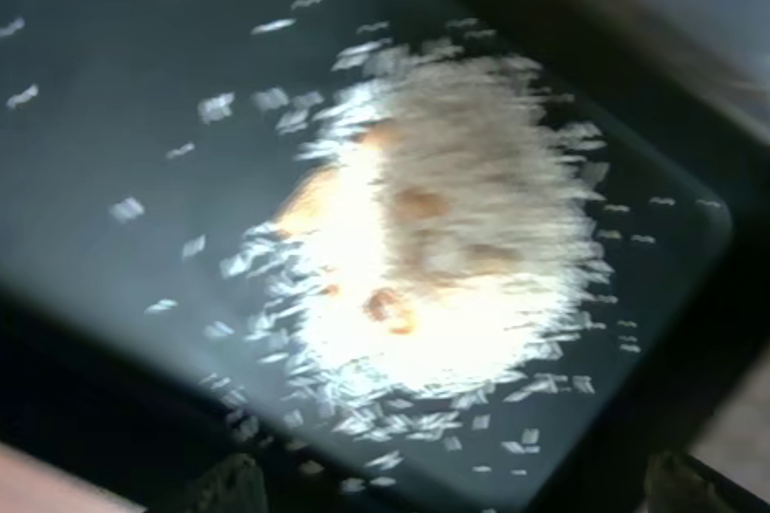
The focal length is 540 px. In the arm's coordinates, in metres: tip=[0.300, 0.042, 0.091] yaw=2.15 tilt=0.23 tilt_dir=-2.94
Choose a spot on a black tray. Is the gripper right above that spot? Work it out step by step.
Black tray: at (126, 55)
Where the gripper would land: (428, 327)
Gap right in the picture ≈ -0.091 m
Gap up in the picture ≈ 0.085 m
Picture right, in the arm's axes = (cos(yaw), sin(yaw)) = (cos(2.15), sin(2.15)) = (-0.547, 0.837)
Picture up, in the arm's axes = (-sin(yaw), cos(yaw)) = (-0.837, -0.547)
Move = gap right · picture right + gap up · picture up = -0.091 · (-0.547, 0.837) + 0.085 · (-0.837, -0.547) = (-0.021, -0.123) m
Goal = tip + move = (0.300, 0.042) + (-0.021, -0.123) = (0.279, -0.081) m
Distance to move = √((-0.021)² + (-0.123)²) = 0.125 m
Lined up (within 0.02 m)? 0.125 ≥ 0.02, so no
